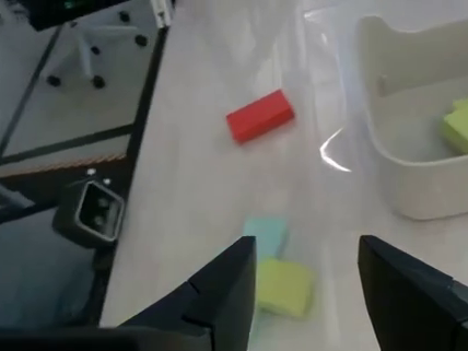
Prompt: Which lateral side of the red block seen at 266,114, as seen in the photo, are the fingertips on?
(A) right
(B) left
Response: A

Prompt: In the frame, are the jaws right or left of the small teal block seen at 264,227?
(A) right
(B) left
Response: A

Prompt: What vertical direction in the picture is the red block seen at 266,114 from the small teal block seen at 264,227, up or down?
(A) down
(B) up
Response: B

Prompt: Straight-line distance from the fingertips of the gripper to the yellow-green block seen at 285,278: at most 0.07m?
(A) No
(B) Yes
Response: A

